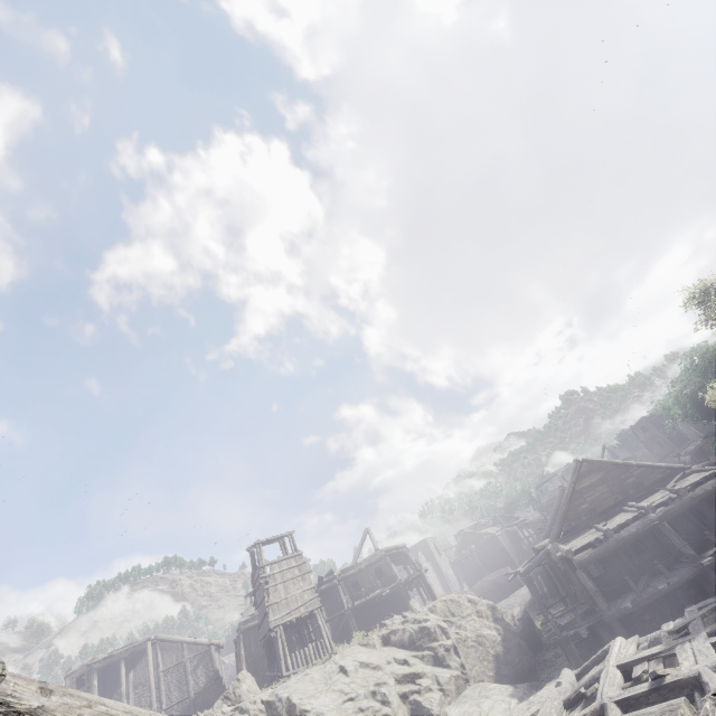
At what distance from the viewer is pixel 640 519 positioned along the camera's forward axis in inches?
695

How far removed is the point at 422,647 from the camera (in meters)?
20.0

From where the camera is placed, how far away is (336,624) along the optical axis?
30984 millimetres

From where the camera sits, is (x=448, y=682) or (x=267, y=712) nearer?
(x=267, y=712)

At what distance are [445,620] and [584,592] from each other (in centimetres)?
908

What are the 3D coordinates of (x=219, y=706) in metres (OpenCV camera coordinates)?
(-7.30, 18.42, 18.92)

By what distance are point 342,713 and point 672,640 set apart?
12.7m

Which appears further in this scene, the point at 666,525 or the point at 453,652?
the point at 453,652

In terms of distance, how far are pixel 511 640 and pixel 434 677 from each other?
24.9 feet

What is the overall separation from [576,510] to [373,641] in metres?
13.8

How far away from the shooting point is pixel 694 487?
63.2 feet

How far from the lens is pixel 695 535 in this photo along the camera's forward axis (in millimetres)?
18297

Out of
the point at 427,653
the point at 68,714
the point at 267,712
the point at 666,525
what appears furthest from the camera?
the point at 427,653

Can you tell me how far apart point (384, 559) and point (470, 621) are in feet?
39.6

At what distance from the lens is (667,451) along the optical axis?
52719 millimetres

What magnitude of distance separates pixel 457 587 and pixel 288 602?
64961 mm

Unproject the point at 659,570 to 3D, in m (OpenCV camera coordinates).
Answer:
(13.87, 9.75, 16.47)

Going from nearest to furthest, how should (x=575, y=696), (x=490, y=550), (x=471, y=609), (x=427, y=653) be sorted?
(x=575, y=696), (x=427, y=653), (x=471, y=609), (x=490, y=550)

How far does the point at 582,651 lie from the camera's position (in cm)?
2167

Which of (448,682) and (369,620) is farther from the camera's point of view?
(369,620)

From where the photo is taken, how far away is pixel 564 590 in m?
26.0

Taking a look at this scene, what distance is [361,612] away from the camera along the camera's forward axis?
1233 inches

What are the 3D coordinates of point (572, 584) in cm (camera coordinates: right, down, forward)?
(1267, 1340, 2117)
